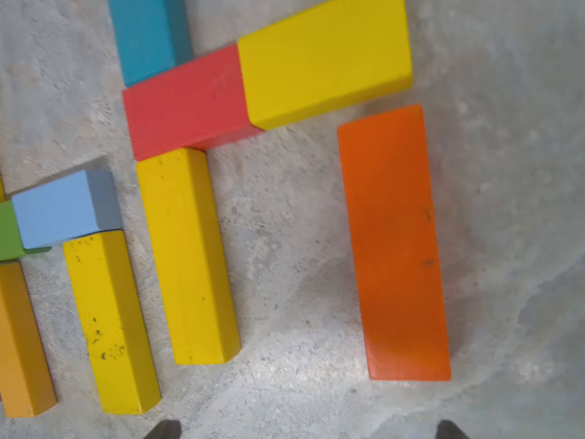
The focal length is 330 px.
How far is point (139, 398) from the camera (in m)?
0.17
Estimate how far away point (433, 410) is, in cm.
13.4
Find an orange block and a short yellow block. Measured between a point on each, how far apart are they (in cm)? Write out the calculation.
Orange block: at (394, 241), depth ≈ 11.3 cm
Short yellow block: at (325, 50), depth ≈ 11.6 cm
Offset across the image ≈ 6.8 cm
Depth offset = 11.6 - 11.3 = 0.3 cm
Total distance = √(offset across the image² + depth offset²) = √(6.8² + 0.3²) = 6.8 cm
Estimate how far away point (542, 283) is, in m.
0.12
